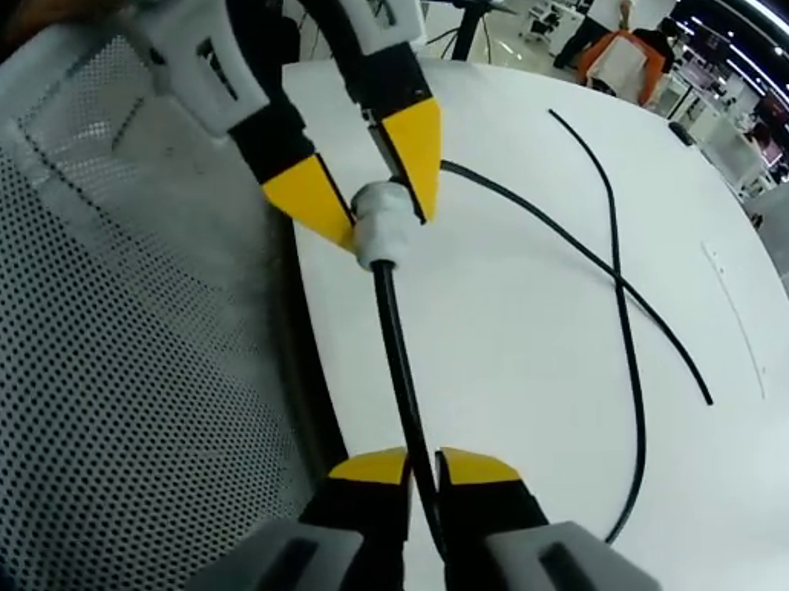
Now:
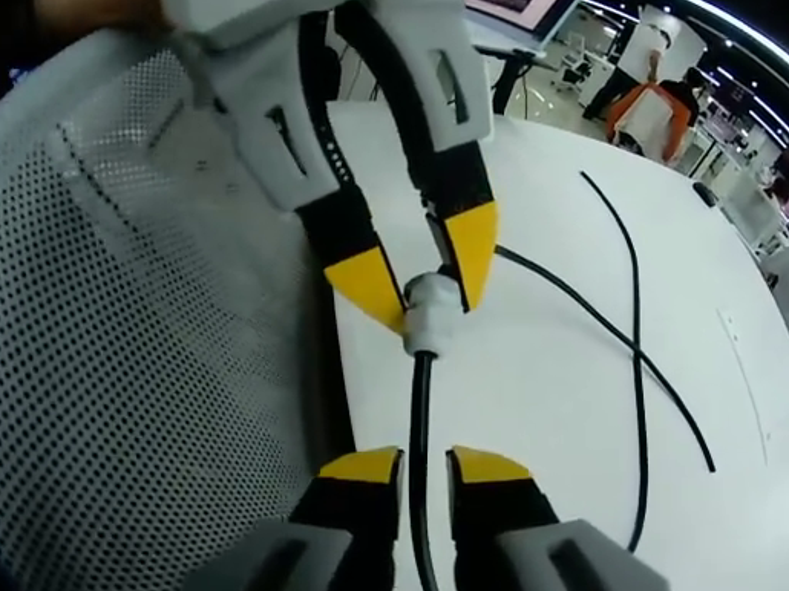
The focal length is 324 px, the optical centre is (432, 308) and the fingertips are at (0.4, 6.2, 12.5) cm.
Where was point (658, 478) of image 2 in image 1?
[653, 415]
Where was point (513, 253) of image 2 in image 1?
[474, 173]
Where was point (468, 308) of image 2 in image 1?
[424, 219]
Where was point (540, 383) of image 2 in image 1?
[515, 312]
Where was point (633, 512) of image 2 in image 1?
[631, 462]
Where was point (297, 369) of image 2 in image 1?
[273, 337]
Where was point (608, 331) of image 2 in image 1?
[586, 257]
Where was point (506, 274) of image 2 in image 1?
[470, 201]
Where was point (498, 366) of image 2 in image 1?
[469, 296]
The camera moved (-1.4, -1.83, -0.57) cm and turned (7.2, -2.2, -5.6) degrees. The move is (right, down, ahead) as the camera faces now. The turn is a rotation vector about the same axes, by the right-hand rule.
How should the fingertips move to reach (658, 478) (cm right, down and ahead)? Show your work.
In image 1: (653, 415)
Lens distortion: too large to triangulate
Estimated depth ≈ 22.2 cm
Right of the camera ≈ 21.6 cm
Down from the camera ≈ 16.3 cm
Offset = (right, down, depth) − fingertips = (21.6, 16.3, 22.2) − (0.4, 6.2, 12.5) = (21.2, 10.1, 9.7) cm
Is that point where the fingertips would close? no
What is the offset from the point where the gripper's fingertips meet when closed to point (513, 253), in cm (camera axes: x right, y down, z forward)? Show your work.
In image 1: (474, 173)
Lens distortion: too large to triangulate
Estimated depth ≈ 31.1 cm
Right of the camera ≈ 8.1 cm
Down from the camera ≈ -5.4 cm
Offset = (right, down, depth) − fingertips = (8.1, -5.4, 31.1) − (0.4, 6.2, 12.5) = (7.7, -11.6, 18.6) cm
Is that point where the fingertips would close? no
